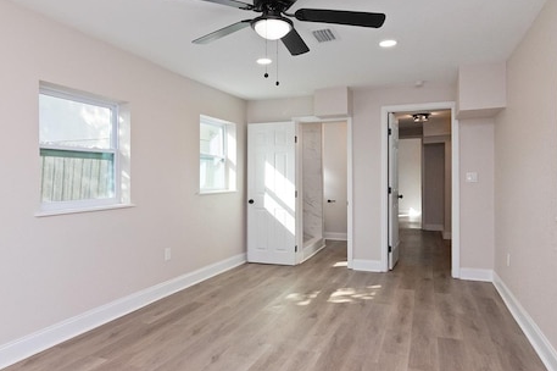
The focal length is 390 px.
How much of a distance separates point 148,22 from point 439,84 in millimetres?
3690

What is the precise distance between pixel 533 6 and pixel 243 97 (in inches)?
150

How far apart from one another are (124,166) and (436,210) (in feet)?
25.0

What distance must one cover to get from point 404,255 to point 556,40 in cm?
440

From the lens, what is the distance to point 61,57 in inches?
119

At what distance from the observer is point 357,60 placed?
4.03m

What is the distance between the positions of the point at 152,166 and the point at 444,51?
311 centimetres

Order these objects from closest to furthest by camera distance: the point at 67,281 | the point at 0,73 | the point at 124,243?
1. the point at 0,73
2. the point at 67,281
3. the point at 124,243

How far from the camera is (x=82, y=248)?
10.6 feet

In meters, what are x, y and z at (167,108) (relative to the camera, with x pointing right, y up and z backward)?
(-1.23, 0.86, -4.28)

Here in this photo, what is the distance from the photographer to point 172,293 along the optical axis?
4275 mm

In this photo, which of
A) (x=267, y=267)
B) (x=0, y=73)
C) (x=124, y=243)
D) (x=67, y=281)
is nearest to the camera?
(x=0, y=73)

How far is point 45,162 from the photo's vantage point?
3043 mm

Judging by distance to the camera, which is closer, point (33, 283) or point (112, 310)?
point (33, 283)

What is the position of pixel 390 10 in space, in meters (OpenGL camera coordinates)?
(0.81, 1.27, -2.84)

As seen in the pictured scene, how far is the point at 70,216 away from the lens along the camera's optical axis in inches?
122

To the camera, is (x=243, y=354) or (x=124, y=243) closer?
(x=243, y=354)

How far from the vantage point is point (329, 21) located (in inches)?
89.6

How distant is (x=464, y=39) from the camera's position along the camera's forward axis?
136 inches

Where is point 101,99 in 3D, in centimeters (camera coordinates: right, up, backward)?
(-162, 79, -353)

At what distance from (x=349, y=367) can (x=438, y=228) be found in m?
7.33

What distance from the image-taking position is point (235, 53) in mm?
3710

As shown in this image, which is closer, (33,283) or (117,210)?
(33,283)
